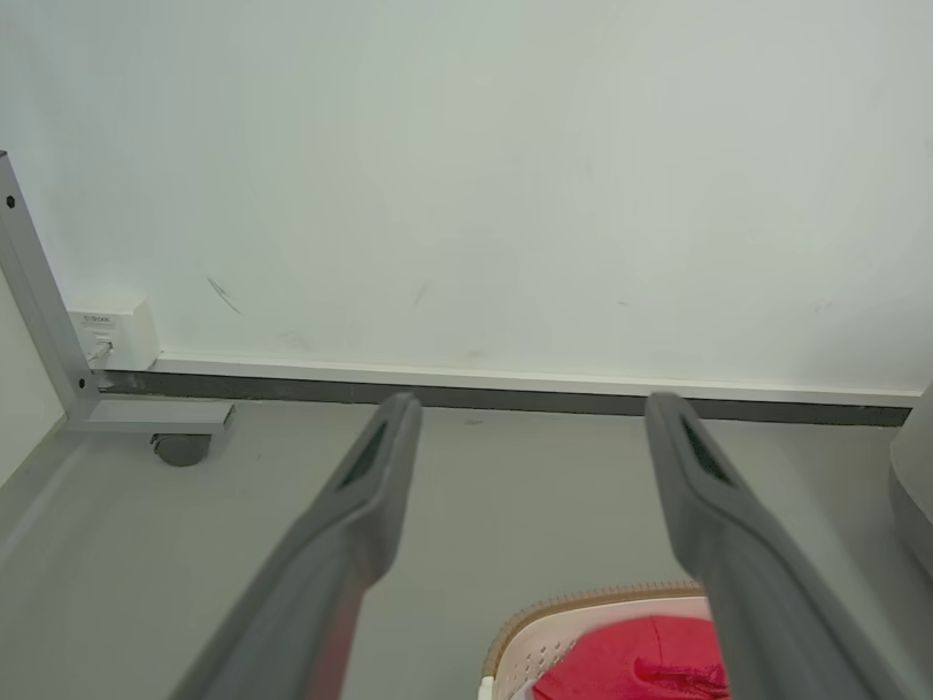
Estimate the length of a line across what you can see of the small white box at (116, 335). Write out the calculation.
Physical size ~ 9.8 cm
Endpoints: (106, 297), (125, 369)
Size in pixels = sqrt((125 - 106)**2 + (369 - 297)**2) = 74 px
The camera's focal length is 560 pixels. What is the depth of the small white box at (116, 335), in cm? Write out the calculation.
Distance from the camera = focal length * physical size / size in pixels = 560 * 9.8 / 74 = 74.2 cm
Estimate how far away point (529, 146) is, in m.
0.65
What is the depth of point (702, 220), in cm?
71.4
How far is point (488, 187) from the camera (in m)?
0.68
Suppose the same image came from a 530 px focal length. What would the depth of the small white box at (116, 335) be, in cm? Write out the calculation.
Distance from the camera = focal length * physical size / size in pixels = 530 * 9.8 / 74 = 70.2 cm
